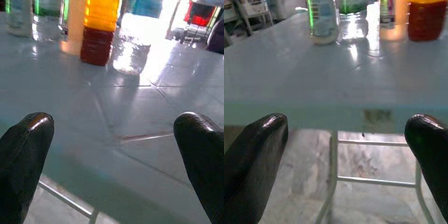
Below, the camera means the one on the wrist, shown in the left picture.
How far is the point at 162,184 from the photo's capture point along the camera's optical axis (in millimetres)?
142

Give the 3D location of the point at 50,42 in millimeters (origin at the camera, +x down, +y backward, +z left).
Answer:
(-143, -386, 129)

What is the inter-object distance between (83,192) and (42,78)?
164mm

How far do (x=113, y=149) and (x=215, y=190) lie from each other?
0.315 feet

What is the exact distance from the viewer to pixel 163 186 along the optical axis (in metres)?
0.140

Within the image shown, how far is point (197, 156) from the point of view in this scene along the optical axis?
8.2cm

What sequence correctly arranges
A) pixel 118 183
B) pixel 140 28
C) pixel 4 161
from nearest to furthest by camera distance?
1. pixel 4 161
2. pixel 118 183
3. pixel 140 28

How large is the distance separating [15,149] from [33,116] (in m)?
0.028

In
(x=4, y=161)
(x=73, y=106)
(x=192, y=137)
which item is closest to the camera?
(x=4, y=161)

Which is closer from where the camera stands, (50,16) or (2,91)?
(2,91)

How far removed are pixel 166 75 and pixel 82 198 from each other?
0.979 feet

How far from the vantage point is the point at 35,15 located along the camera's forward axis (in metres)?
0.376

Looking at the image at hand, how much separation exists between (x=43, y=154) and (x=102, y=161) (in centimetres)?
6.8

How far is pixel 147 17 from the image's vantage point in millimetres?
298

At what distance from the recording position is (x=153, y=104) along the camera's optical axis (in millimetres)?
255

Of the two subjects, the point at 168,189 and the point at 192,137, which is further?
the point at 168,189

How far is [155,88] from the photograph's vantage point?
0.305m

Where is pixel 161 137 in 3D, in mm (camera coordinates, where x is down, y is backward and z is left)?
(25, -191, -48)

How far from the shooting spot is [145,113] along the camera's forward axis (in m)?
0.227

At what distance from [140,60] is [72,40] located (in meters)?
0.131

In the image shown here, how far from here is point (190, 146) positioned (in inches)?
3.48

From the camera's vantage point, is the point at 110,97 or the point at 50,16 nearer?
the point at 110,97

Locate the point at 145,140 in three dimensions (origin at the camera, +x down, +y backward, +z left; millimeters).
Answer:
(26, -182, -32)
